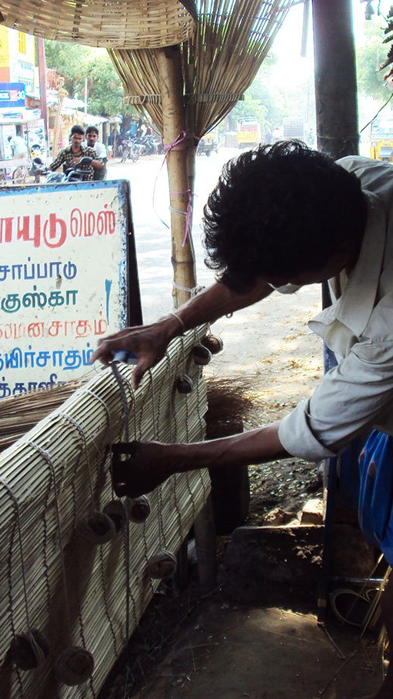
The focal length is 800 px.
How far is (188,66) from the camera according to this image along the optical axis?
4047 millimetres

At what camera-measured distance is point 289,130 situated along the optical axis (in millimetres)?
68809

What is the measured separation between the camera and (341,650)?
8.50 ft

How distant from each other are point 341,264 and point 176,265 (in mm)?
2497

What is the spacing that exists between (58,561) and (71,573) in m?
0.12

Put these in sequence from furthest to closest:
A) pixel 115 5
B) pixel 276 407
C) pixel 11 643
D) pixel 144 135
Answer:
pixel 144 135, pixel 276 407, pixel 115 5, pixel 11 643

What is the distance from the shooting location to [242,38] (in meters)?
4.11

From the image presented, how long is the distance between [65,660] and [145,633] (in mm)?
1562

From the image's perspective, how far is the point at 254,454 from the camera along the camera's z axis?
178cm

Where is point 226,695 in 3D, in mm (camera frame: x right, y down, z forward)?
(89, 1027, 2385)

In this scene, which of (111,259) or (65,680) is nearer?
(65,680)

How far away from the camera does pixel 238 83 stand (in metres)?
4.17

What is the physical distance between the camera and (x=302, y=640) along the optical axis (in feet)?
8.71

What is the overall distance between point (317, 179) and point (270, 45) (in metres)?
2.98

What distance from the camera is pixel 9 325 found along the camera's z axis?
143 inches

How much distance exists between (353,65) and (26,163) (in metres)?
22.9

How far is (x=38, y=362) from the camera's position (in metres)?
3.62

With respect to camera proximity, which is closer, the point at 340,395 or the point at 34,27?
the point at 340,395

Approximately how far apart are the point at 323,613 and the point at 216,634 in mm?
372

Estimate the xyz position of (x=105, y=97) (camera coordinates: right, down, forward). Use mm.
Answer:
(-4653, -12915, 40830)

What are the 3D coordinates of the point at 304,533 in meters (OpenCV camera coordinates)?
(0.40, 0.68, 2.96)

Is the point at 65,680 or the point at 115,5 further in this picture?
the point at 115,5

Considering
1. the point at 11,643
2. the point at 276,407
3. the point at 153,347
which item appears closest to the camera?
the point at 11,643
